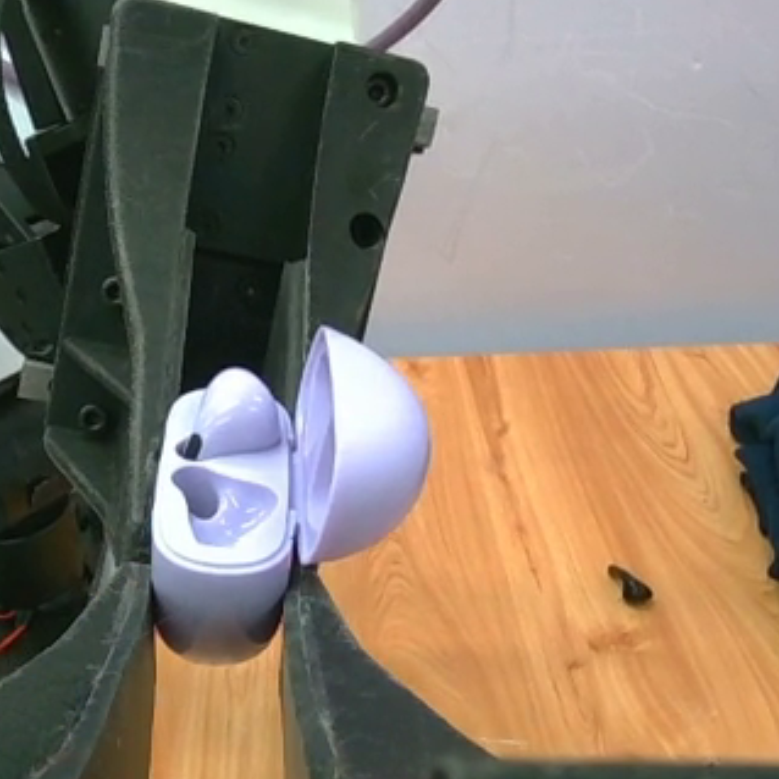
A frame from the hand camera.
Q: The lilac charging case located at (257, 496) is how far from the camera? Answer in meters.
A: 0.144
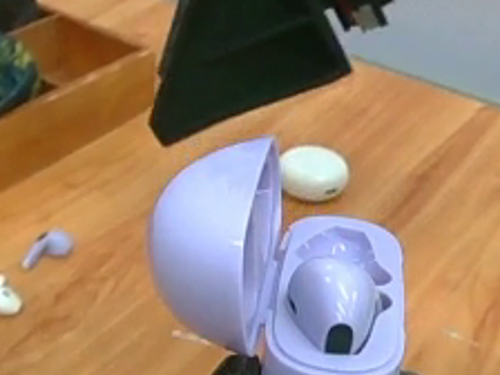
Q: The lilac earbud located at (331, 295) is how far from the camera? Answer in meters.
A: 0.121
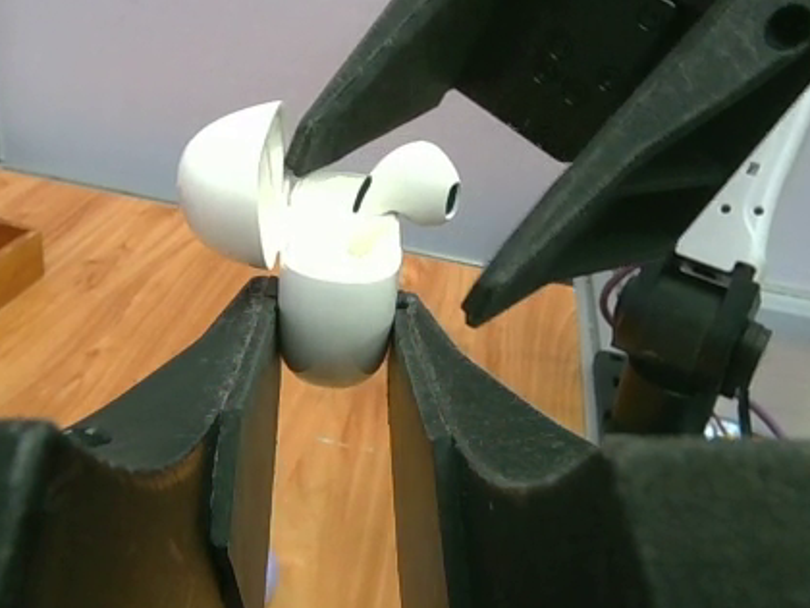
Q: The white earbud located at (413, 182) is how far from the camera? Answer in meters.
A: 0.137
